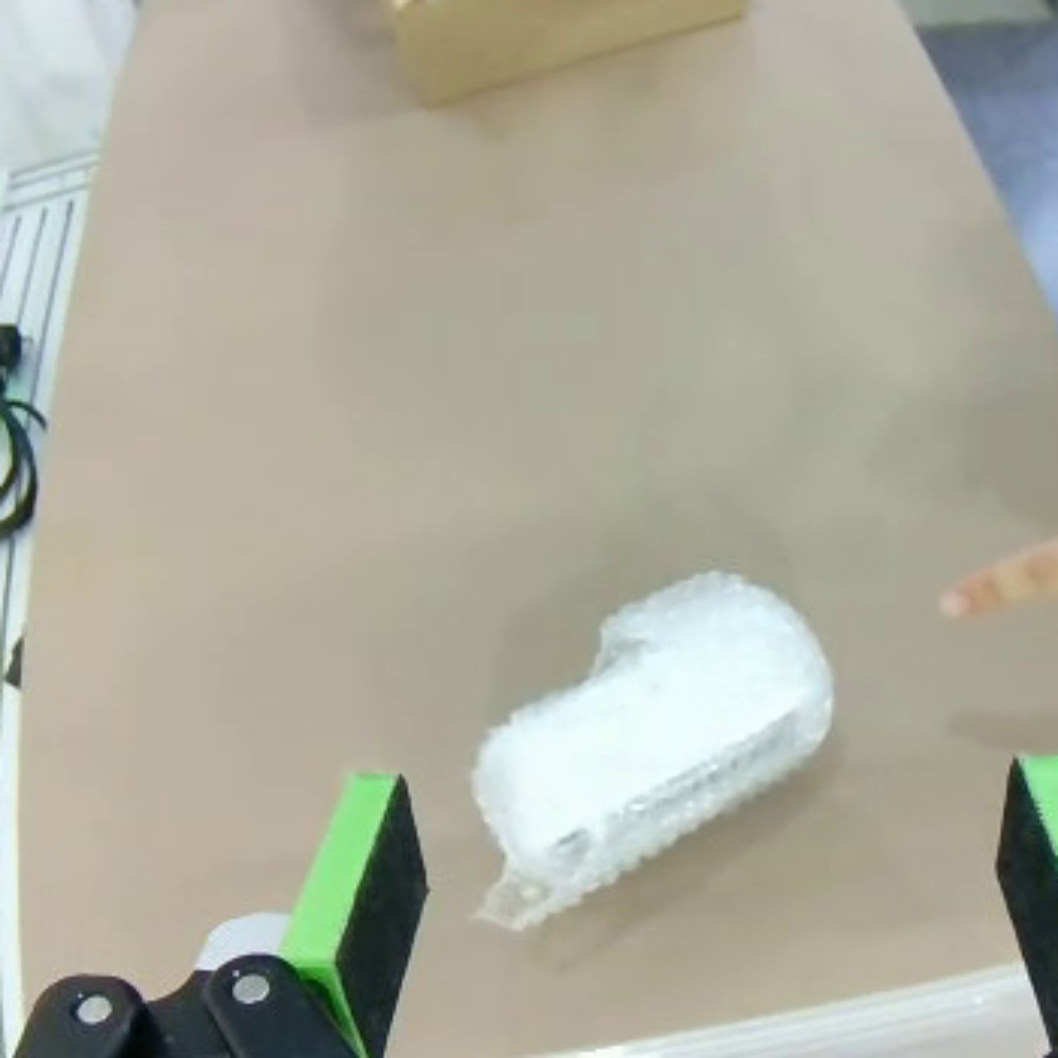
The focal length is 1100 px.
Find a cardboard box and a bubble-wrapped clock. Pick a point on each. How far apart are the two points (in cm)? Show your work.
Cardboard box: at (545, 22), depth ≈ 68.9 cm
Bubble-wrapped clock: at (639, 748), depth ≈ 40.8 cm
Difference across the image ≈ 41.5 cm
Depth difference = 68.9 − 40.8 = 28.1 cm
Distance = √(difference across the image² + depth difference²) = √(41.5² + 28.1²) = 50.1 cm
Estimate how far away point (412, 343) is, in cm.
60.6
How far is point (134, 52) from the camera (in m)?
0.77
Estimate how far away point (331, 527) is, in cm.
54.9
